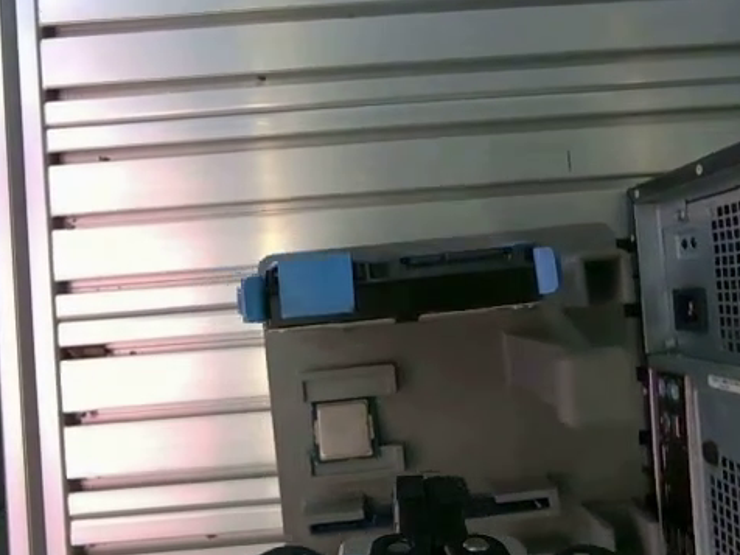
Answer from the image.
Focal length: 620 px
In the actual world, the spot at 358,210 is how far from the spot at 324,117?
a. 56.4 centimetres
b. 6.2 centimetres
c. 27.0 centimetres
d. 12.9 centimetres
b. 6.2 centimetres
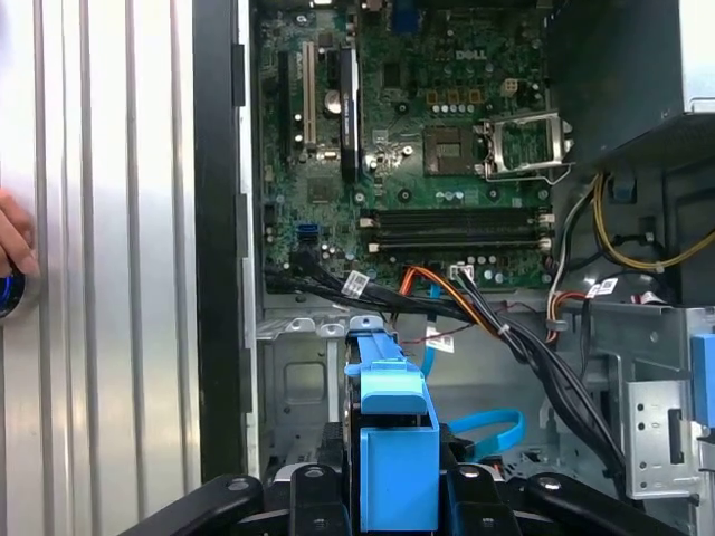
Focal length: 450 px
In the actual world, the spot at 636,371 is how far from the spot at 451,31?
a. 7.5 centimetres
b. 15.0 centimetres
c. 3.8 centimetres
d. 29.8 centimetres
d. 29.8 centimetres
